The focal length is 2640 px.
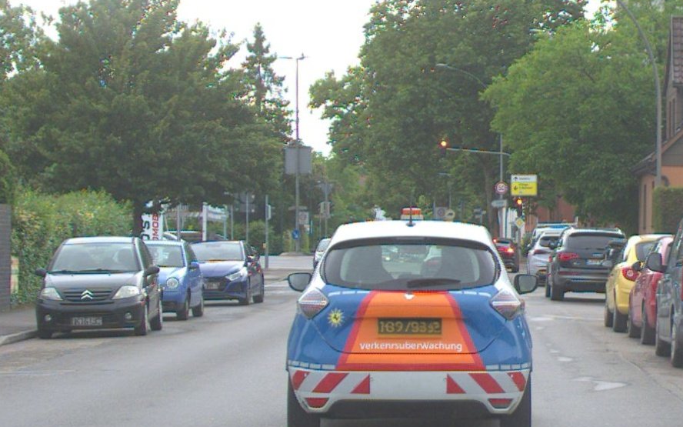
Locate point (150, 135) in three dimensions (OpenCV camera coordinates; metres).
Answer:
(-5.10, -2.09, 70.81)

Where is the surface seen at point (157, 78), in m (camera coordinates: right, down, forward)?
(-5.01, -3.63, 72.11)

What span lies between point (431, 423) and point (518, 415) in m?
0.58

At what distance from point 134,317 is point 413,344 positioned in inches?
871

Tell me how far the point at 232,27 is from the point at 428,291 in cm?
5481

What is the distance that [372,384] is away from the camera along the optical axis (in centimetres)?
1734

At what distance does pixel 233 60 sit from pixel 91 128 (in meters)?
4.27

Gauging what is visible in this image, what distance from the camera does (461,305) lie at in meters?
17.5

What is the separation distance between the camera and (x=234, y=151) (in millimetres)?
72489

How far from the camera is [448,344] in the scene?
17350mm

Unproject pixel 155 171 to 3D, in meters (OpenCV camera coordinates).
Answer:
(-4.99, -1.13, 71.02)

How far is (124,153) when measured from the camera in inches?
2767

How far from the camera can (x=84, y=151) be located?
7120 cm

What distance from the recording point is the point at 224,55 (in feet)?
236

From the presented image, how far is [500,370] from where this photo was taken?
17.4 m

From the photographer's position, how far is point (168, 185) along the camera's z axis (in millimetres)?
70634
